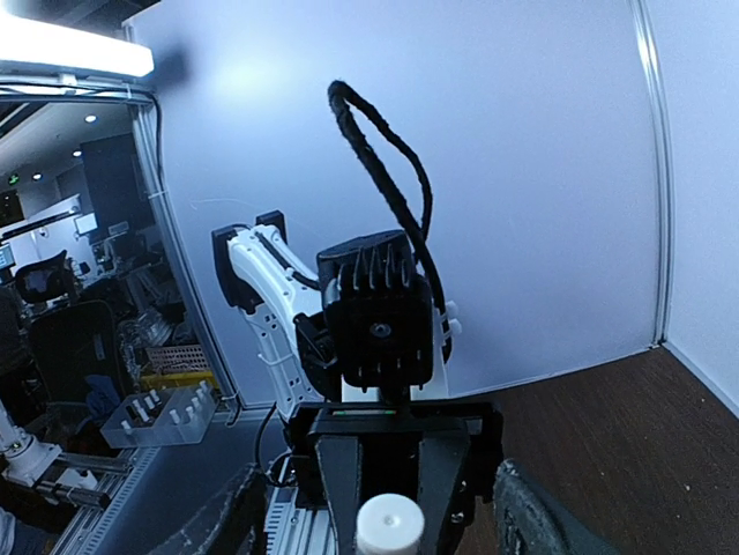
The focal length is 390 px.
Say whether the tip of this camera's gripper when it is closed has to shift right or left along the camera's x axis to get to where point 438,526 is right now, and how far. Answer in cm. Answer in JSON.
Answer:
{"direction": "right", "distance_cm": 2.1}

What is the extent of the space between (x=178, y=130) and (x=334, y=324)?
2.325 feet

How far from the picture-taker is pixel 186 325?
93.2cm

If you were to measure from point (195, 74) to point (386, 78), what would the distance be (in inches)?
14.22

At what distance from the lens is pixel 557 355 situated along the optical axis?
0.786 metres

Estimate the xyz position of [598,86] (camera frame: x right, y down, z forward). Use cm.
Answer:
(42.9, -36.1, 60.6)

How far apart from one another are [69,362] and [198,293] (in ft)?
3.079

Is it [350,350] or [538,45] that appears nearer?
[350,350]

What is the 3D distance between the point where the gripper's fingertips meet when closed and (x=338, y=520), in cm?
4.9

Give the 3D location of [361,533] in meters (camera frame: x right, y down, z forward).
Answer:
(-0.003, 0.058, 0.074)

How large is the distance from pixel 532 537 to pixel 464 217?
0.670 m

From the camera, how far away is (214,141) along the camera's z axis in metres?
0.666

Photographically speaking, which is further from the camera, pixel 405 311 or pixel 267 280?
pixel 267 280

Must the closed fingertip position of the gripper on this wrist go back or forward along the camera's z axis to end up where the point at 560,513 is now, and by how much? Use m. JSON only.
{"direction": "back", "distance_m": 0.029}

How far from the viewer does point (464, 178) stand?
679 mm

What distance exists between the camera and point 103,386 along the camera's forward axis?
115.8 centimetres

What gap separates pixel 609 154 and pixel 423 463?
0.738 meters

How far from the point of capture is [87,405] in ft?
3.685

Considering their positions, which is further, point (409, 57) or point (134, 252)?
point (134, 252)

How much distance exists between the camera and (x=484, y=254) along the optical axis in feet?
2.369

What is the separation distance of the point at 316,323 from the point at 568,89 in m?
0.630

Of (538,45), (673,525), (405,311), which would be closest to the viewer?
(405,311)

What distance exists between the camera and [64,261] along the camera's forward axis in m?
1.170

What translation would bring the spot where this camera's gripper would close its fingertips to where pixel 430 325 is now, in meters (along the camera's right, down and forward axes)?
(0.017, -0.038, 0.037)

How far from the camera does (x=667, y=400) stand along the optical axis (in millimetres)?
556

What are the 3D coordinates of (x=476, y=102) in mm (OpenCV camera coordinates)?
(179, -304, 632)

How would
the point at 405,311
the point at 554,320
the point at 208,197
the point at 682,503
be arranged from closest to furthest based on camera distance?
the point at 405,311
the point at 682,503
the point at 208,197
the point at 554,320
